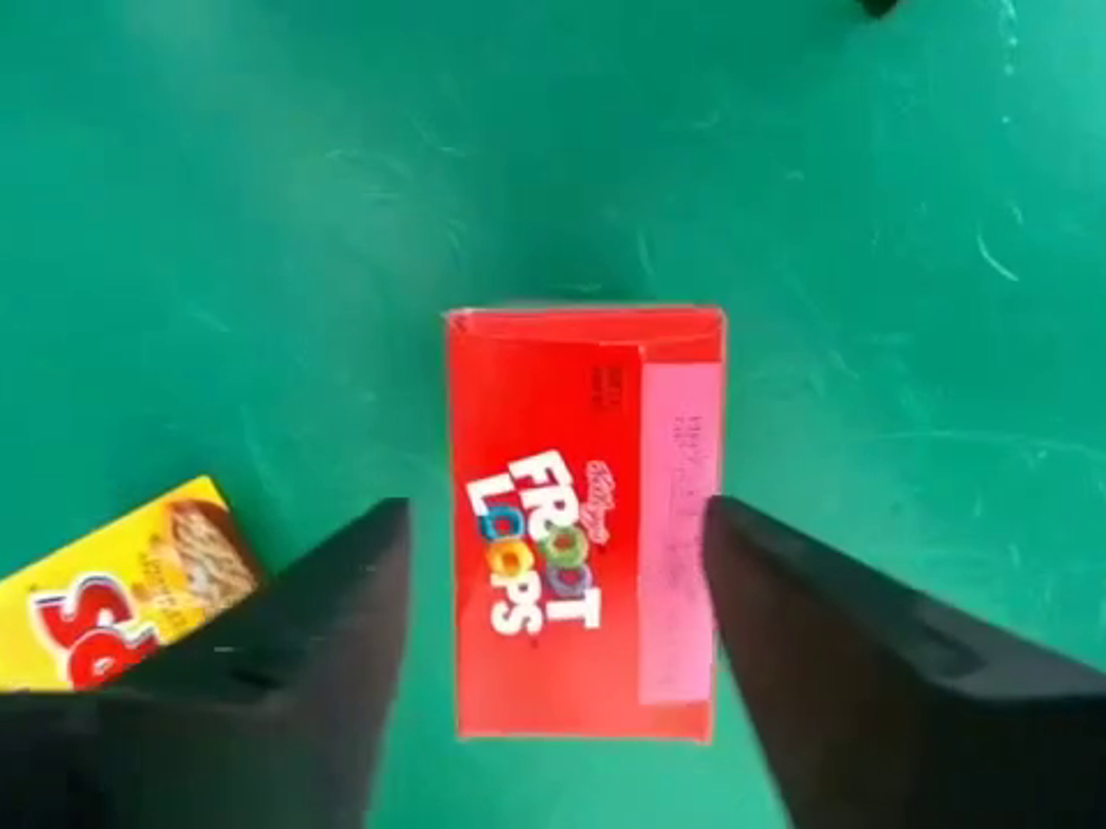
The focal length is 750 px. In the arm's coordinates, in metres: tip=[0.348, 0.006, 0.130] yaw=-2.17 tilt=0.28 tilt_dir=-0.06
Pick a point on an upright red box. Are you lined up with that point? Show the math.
Upright red box: at (584, 519)
Spot straight below the gripper: (579, 524)
Error right in the image ≈ 0.000 m
Error up in the image ≈ 0.001 m
Image right, in the arm's axes = (cos(yaw), sin(yaw)) = (cos(-2.17), sin(-2.17)) = (-0.564, -0.826)
Image up, in the arm's axes = (-sin(yaw), cos(yaw)) = (0.826, -0.564)
Move = error right * image right + error up * image up = 0.000 * (-0.564, -0.826) + 0.001 * (0.826, -0.564) = (0.001, -0.001) m
Target = tip + move = (0.348, 0.006) + (0.001, -0.001) = (0.349, 0.005) m
Length of the move = sqrt(0.001^2 + (-0.001)^2) = 0.001 m
Lined up (within 0.02 m)? 0.001 < 0.02, so yes
